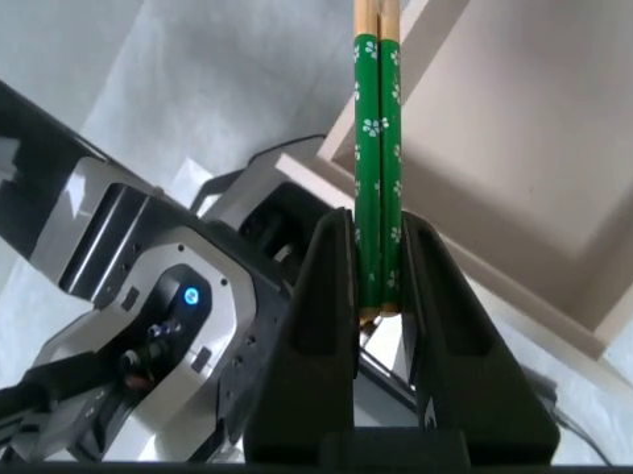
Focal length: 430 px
Checking point (413, 166) against point (5, 340), the one with less depth is point (413, 166).
Point (222, 90) is more remote from the camera than point (629, 267) by 714 millimeters.
Of point (578, 354) and point (230, 42), the one in front from the camera's view is point (578, 354).
The estimated distance from point (222, 90) to point (629, 267) is 1003 millimeters.
Point (261, 210) is at a depth of 810 millimeters.
